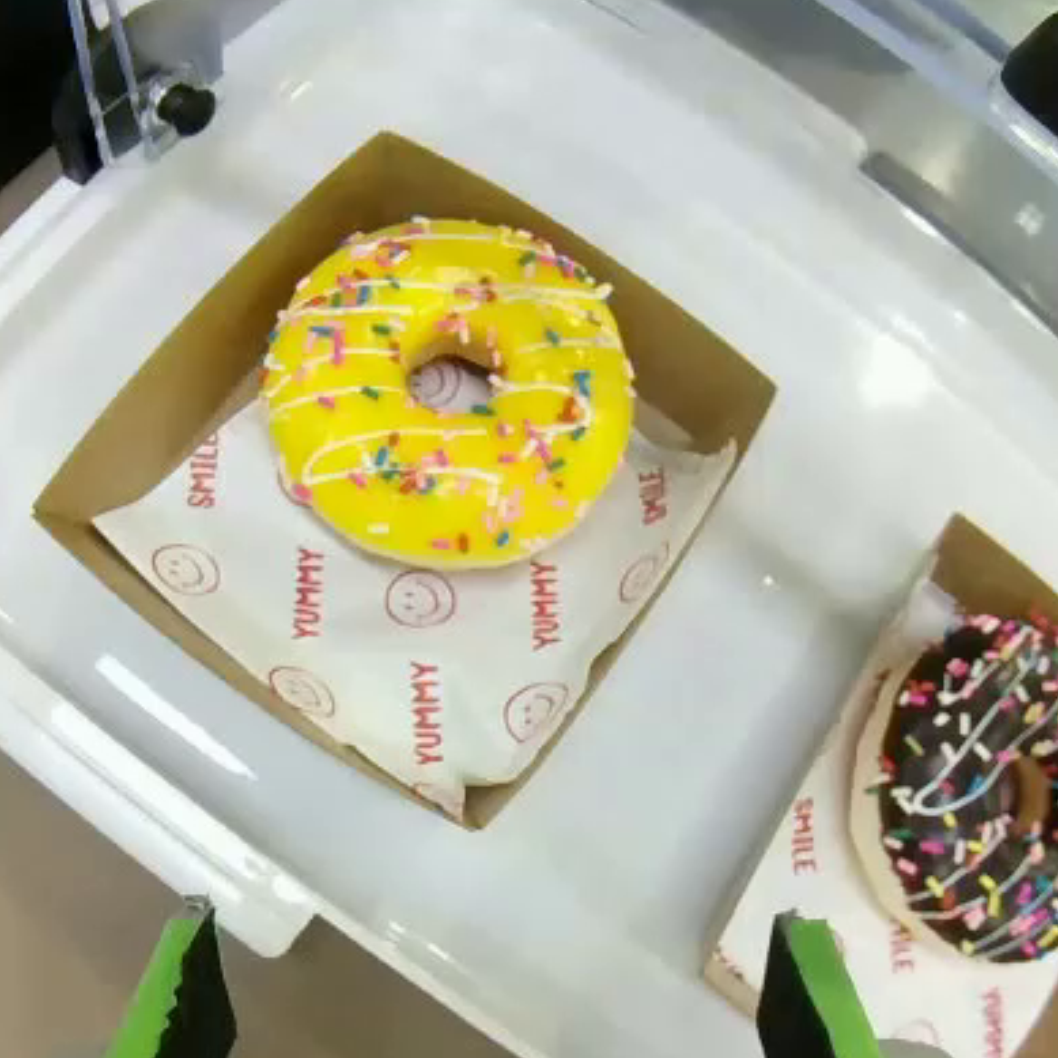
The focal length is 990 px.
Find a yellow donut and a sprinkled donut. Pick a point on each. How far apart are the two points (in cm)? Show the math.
Yellow donut: at (428, 488), depth ~ 22.2 cm
Sprinkled donut: at (991, 825), depth ~ 21.9 cm
Difference across the image ~ 16.2 cm
Depth difference = 22.2 - 21.9 = 0.3 cm
Distance = sqrt(difference across the image**2 + depth difference**2) = sqrt(16.2**2 + 0.3**2) = 16.2 cm
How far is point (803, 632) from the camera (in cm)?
26.0
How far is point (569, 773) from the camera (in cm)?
24.8
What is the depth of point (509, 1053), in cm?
24.2
